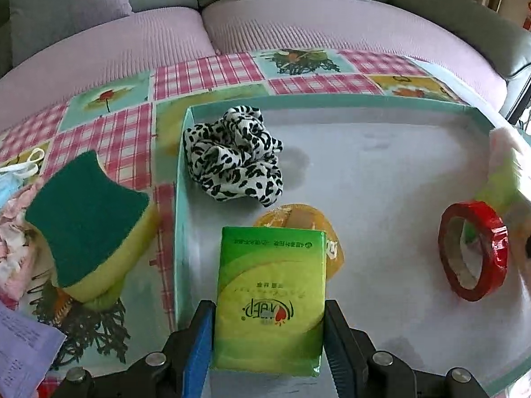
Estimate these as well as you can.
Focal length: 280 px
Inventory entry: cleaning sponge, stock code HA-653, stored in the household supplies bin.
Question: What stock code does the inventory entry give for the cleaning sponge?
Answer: The stock code for the cleaning sponge is HA-653.

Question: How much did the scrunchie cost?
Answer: The photo doesn't show what the scrunchie cost, so I can't tell.

Question: I'm curious how wide the green tissue pack at (269, 299) is. Measure in centimeters.
Answer: Looks like 4.5 cm.

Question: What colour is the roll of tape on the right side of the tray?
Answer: Red

Question: Length of the straight line joining the black-and-white spotted scrunchie at (233, 164) and the green-and-yellow sponge at (88, 220)? Measure in centimeters.
Answer: My estimate is 9.4 cm.

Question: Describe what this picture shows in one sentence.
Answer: A gripper is at a green packet in a tray that also holds a scrunchie and rolls of tape, on a table with a patterned cloth and a sofa behind it.

